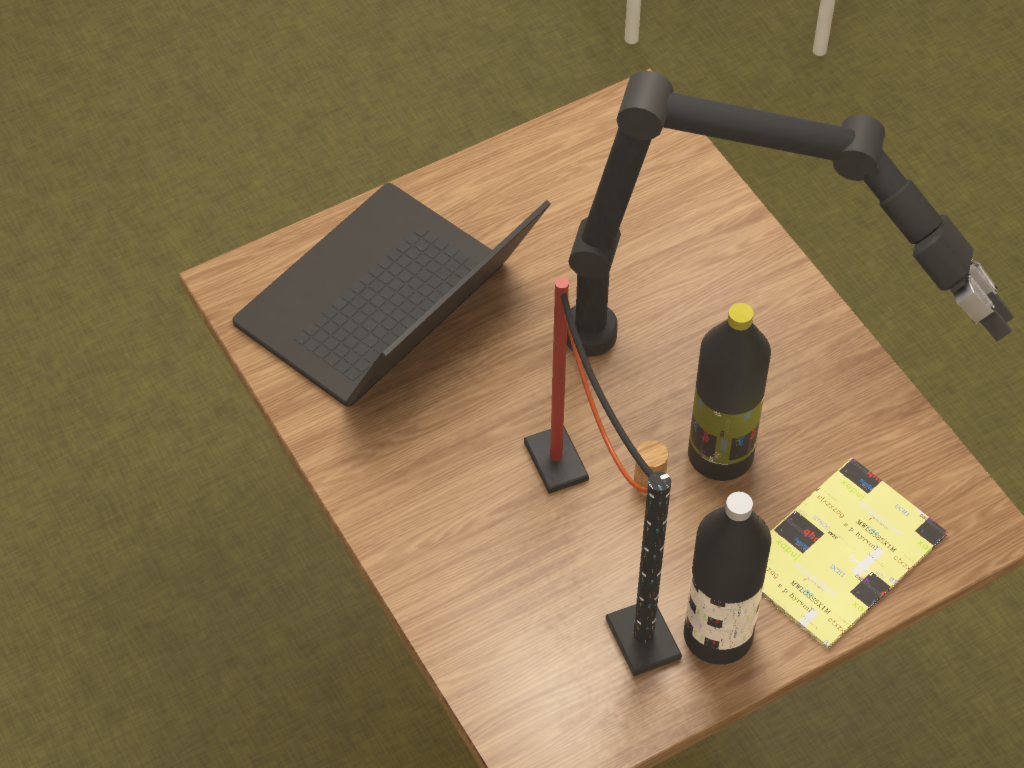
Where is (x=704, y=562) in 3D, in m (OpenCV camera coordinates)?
(0.225, 0.209, 2.582)

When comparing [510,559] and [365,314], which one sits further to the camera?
[365,314]

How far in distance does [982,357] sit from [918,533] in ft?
4.035

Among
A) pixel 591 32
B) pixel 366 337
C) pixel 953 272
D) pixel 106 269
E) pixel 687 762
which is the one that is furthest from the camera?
pixel 591 32

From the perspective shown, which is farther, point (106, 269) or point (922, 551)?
point (106, 269)

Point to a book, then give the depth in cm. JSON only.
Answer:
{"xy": [844, 551], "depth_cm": 283.7}

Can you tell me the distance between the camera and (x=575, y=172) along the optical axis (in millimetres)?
3214

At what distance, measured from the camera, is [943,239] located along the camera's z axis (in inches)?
107.52

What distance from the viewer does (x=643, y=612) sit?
269.1 cm

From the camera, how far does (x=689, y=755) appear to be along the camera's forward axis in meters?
3.558

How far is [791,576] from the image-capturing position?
281.5 cm

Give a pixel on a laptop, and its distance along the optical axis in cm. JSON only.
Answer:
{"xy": [372, 292], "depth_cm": 307.1}

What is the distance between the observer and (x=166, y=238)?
416.9 cm

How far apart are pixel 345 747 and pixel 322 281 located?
87.5 centimetres

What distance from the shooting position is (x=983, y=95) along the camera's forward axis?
4380 mm

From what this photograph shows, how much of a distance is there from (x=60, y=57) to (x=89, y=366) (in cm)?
77.6

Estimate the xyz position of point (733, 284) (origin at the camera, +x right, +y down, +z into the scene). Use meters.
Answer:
(0.311, -0.140, 3.097)

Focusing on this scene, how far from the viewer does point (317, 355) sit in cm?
300.9

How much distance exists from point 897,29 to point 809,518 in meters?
1.892
